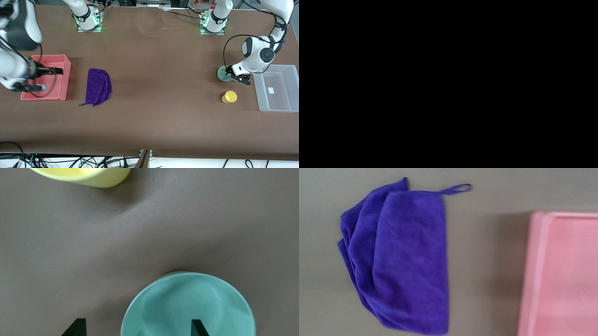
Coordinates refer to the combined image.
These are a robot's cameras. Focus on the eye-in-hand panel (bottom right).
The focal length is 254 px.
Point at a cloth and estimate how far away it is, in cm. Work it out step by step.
Pixel: (400, 262)
Endpoints: (385, 326), (408, 187)
Span in the image = sqrt((408 - 385)^2 + (326 - 187)^2) = 141 px
Actual span: about 25.9 cm
Distance from the camera = focal length * actual span / span in the image = 254 * 25.9 / 141 = 46.7 cm
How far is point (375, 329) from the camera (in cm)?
50.9
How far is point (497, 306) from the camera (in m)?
0.487
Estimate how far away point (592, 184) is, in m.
0.396
